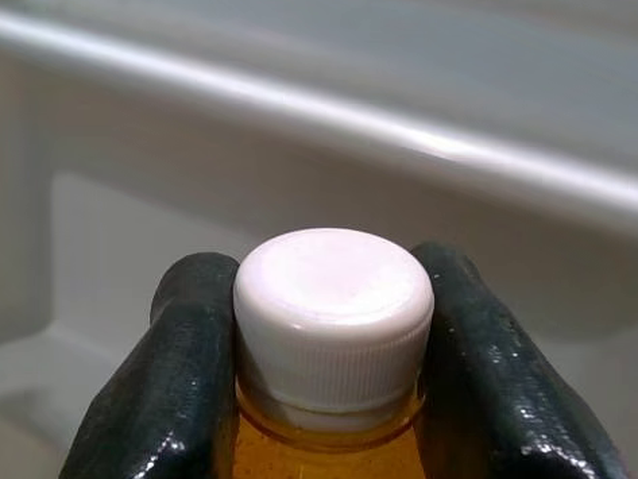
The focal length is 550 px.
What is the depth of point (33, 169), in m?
0.304
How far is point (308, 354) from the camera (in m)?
0.069
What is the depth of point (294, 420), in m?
0.074
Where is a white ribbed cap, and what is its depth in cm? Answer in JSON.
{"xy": [333, 297], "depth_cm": 7.3}
